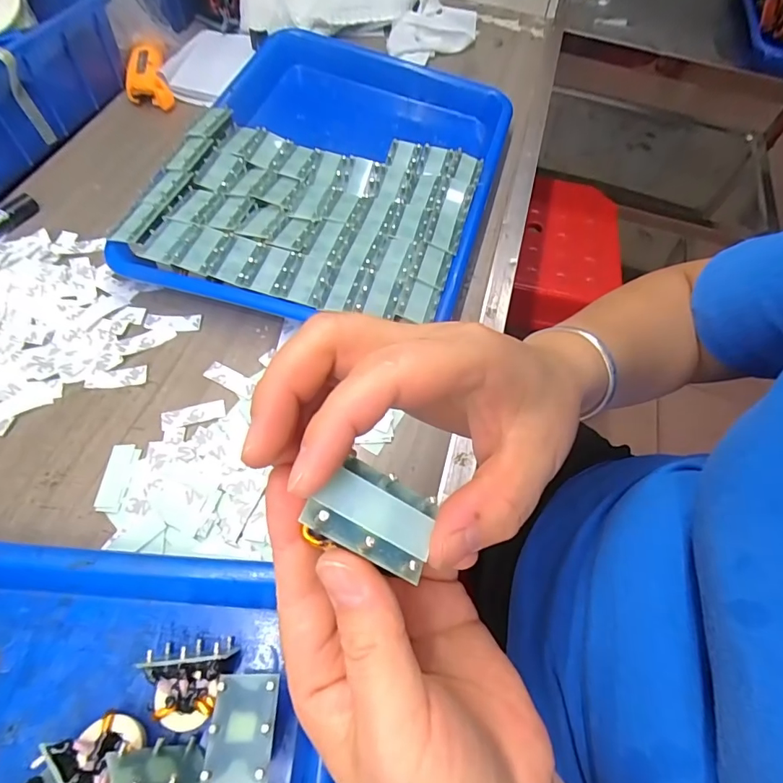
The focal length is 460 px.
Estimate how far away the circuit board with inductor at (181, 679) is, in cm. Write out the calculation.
Endpoints: (136, 664), (235, 664)
True size: about 4.6 cm
Apparent size = 235 - 136 = 99 px
Depth = focal length * true size / apparent size = 460 * 4.6 / 99 = 21.4 cm
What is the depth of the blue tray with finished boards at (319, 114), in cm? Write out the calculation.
Endpoints: (106, 258), (511, 106)
True size: about 36.1 cm
Apparent size = sqrt((511 - 106)^2 + (258 - 106)^2) = 433 px
Depth = focal length * true size / apparent size = 460 * 36.1 / 433 = 38.4 cm
